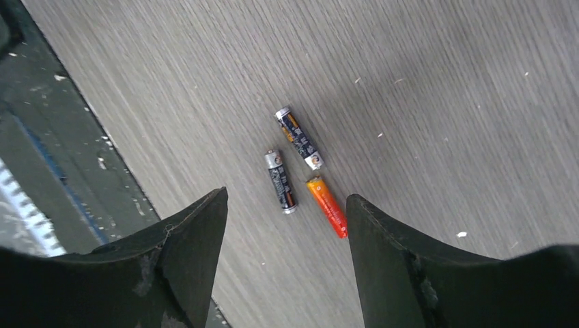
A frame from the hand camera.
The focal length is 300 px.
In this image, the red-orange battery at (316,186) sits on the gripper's right.
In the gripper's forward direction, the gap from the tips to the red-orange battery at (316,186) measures 24 mm.
